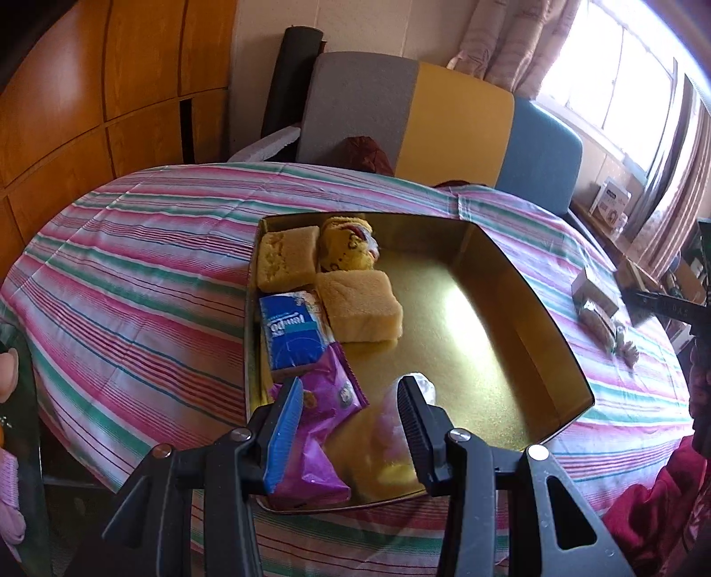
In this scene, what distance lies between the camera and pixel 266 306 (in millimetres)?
223

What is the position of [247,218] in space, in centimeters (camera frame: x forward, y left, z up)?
(36.3, 14.9, 13.3)

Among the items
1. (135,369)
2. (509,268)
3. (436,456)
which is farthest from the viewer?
(509,268)

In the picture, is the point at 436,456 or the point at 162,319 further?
the point at 162,319

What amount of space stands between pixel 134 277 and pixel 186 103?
1000mm

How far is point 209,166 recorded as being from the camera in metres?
0.491

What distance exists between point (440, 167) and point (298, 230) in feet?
2.739

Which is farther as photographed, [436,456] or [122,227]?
[122,227]

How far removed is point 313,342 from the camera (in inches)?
8.11

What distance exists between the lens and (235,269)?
0.291m

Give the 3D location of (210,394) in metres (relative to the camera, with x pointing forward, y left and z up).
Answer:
(0.191, 0.111, -0.069)

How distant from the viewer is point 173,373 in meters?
0.194

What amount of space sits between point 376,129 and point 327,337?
0.919 m

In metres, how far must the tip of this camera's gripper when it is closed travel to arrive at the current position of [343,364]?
0.062

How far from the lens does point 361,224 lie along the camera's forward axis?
28.1cm

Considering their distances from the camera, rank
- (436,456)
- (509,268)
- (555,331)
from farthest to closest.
(509,268)
(555,331)
(436,456)

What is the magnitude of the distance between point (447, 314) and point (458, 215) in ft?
0.877

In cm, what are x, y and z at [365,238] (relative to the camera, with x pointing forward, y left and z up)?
(25.8, -1.5, 6.9)

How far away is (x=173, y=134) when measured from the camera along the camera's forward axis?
0.749 m

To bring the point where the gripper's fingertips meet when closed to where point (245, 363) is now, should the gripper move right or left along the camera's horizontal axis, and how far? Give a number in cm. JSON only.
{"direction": "left", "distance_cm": 6.4}

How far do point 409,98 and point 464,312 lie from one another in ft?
2.894

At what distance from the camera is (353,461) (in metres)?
0.174

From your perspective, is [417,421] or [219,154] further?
[219,154]

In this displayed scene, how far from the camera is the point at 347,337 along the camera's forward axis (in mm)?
233

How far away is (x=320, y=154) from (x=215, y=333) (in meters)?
0.918

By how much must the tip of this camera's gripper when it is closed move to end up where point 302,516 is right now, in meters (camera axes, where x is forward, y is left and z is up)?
(0.011, 0.031, -0.104)

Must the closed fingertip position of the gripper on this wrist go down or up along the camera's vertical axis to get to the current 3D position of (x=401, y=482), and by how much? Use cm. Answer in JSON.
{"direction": "down", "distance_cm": 9.1}
